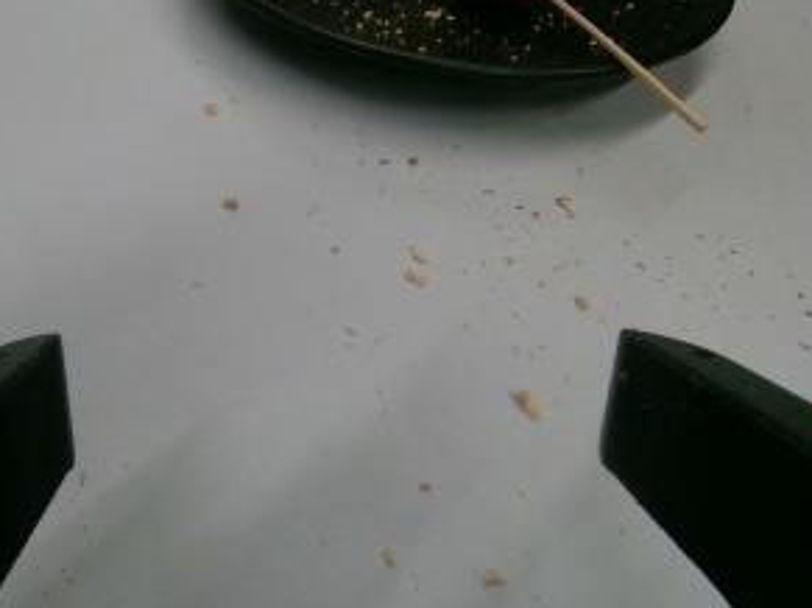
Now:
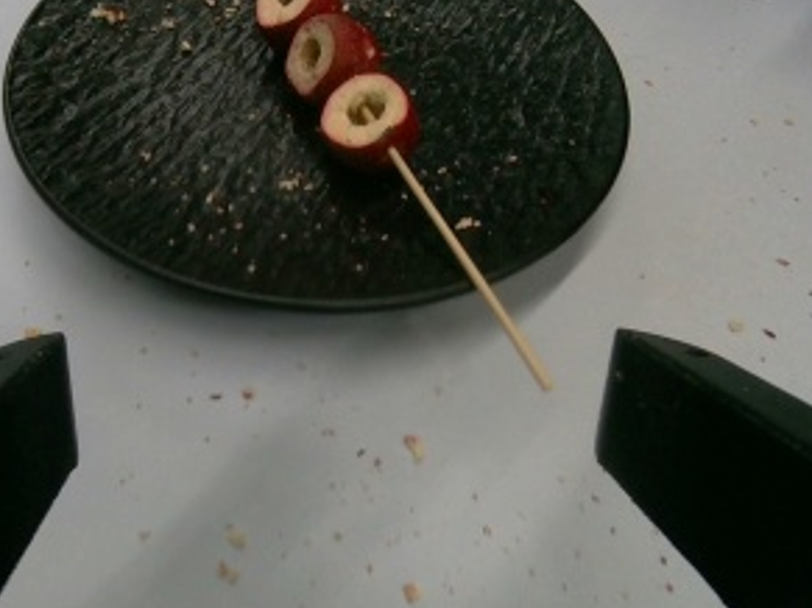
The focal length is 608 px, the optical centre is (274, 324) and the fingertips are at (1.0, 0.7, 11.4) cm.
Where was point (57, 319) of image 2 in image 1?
[230, 101]
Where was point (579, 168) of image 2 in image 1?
[694, 7]
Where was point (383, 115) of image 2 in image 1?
out of view
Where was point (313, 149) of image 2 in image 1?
out of view
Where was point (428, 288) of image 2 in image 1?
[575, 68]
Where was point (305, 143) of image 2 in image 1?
out of view
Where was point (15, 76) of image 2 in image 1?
out of view
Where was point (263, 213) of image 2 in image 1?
[416, 28]
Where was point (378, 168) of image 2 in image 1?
[516, 0]
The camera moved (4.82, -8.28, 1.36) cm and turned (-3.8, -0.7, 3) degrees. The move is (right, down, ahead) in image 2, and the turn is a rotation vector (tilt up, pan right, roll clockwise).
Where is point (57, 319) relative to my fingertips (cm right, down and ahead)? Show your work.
Match in image 1: (230, 101)
Lens distortion: small
Without the rotation = (230, 101) rotated by (3.8, 0.7, -3) degrees = (223, 57)
Shift in y = 57 − 319 = -262 px
Pixels from centre = 57 − 324 = -267 px
Depth = (focal length × move down − pixels from centre × move ahead) / shift = (608 × (-8.28) − (-267) × 1.36) / (-262) = (-5034.24 − (-363.12)) / (-262) = -4671.12 / (-262) = 17.8 cm
Right of the camera = (x − centre x) × depth / focal length = (57 − 274) × 17.8 / 608 = -6.4 cm
Down from the camera = (y − centre y) × depth / focal length = (319 − 324) × 17.8 / 608 = -0.1 cm
From the fingertips = (right, down, depth) − fingertips = (-6.4, -0.1, 17.8) − (1.0, 0.7, 11.4) = (-7.4, -0.8, 6.4) cm
Would closing now pinch that exact spot? no
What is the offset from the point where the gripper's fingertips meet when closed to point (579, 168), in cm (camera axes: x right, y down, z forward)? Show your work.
Match in image 1: (694, 7)
Lens distortion: small
Without the rotation = (694, 7) rotated by (3.8, 0.7, -3) degrees = (703, -72)
Shift in y = -72 − 168 = -240 px
Pixels from centre = -72 − 324 = -396 px
Depth = (focal length × move down − pixels from centre × move ahead) / shift = (608 × (-8.28) − (-396) × 1.36) / (-240) = (-5034.24 − (-538.56)) / (-240) = -4495.68 / (-240) = 18.7 cm
Right of the camera = (x − centre x) × depth / focal length = (579 − 274) × 18.7 / 608 = 9.4 cm
Down from the camera = (y − centre y) × depth / focal length = (168 − 324) × 18.7 / 608 = -4.8 cm
From the fingertips = (right, down, depth) − fingertips = (9.4, -4.8, 18.7) − (1.0, 0.7, 11.4) = (8.4, -5.5, 7.3) cm
Would closing now pinch that exact spot? no
